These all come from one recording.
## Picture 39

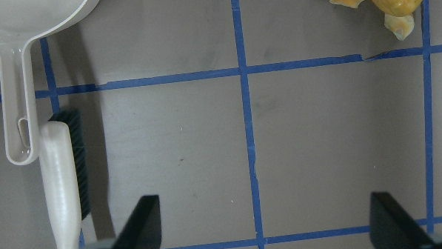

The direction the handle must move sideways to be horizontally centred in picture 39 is right.
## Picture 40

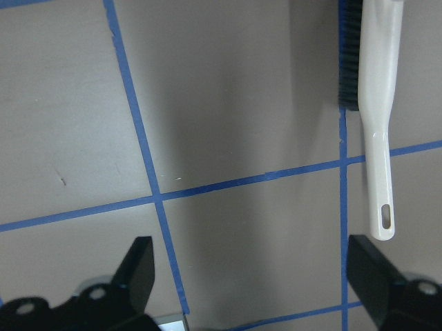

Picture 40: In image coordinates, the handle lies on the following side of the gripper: right.
